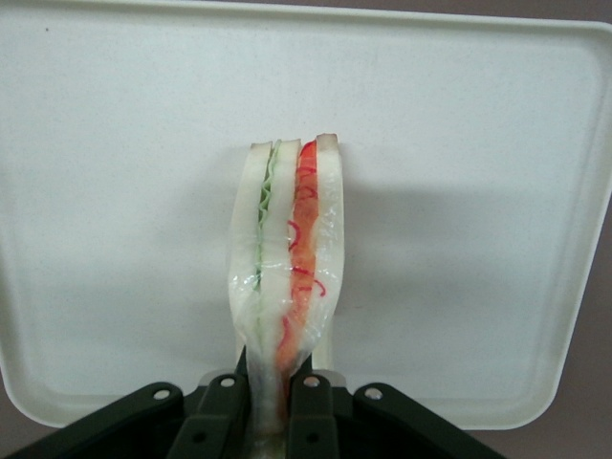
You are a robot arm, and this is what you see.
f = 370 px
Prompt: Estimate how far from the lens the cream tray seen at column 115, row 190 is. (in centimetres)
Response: 22.2 centimetres

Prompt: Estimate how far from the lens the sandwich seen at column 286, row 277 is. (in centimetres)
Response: 13.9 centimetres

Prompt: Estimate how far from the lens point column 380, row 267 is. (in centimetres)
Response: 24.1 centimetres

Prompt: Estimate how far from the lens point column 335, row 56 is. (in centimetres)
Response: 20.5 centimetres

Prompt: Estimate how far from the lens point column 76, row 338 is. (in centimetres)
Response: 25.0 centimetres

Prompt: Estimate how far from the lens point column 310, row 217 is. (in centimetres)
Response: 15.3 centimetres

